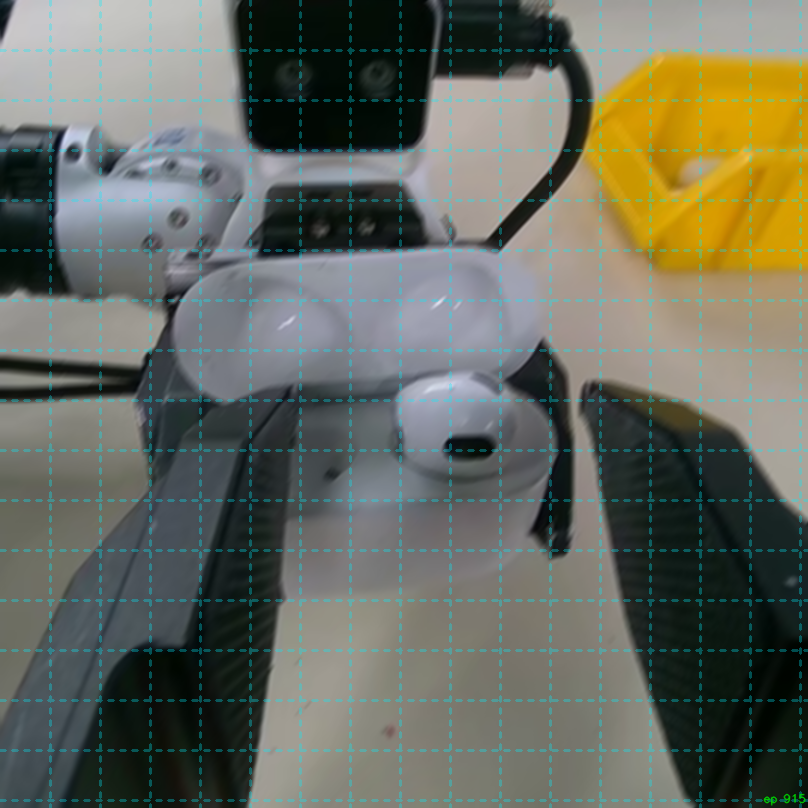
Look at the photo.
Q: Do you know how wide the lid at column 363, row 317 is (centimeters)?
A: Something like 1.9 cm.
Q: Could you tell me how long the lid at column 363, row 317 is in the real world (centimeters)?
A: That's around 5.4 cm.
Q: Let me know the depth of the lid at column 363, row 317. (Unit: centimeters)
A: Somewhere near 11.0 cm.
